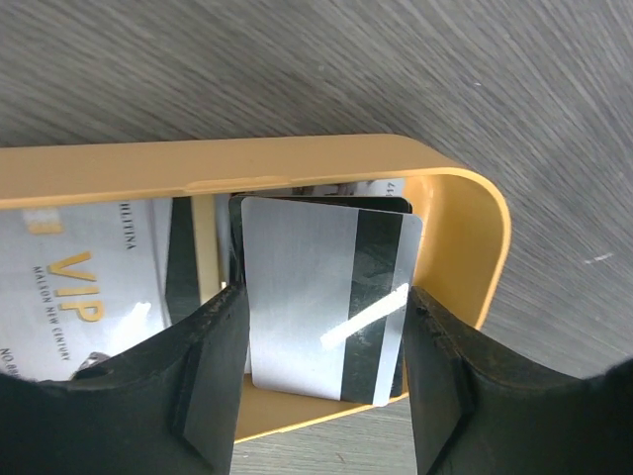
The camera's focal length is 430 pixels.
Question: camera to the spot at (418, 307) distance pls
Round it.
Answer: approx. 11cm

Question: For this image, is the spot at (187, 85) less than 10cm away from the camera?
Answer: no

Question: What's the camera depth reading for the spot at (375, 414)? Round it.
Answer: approx. 25cm

